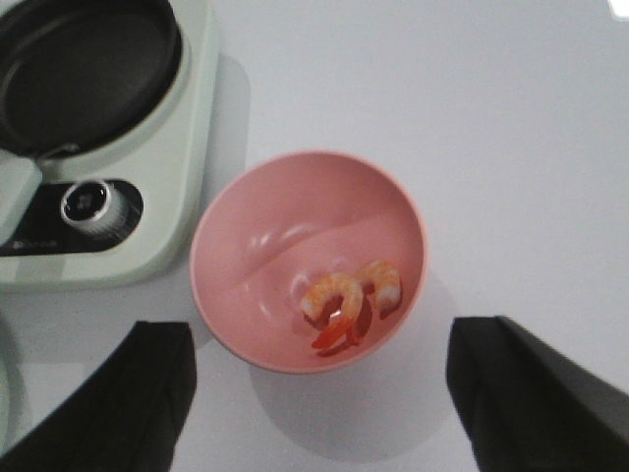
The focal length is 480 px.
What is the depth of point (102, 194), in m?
0.283
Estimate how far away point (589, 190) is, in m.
0.319
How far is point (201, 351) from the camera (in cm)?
31.7
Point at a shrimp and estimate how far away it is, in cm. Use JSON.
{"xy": [332, 285], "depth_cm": 29.8}
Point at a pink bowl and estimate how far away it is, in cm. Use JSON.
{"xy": [307, 215], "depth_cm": 31.8}
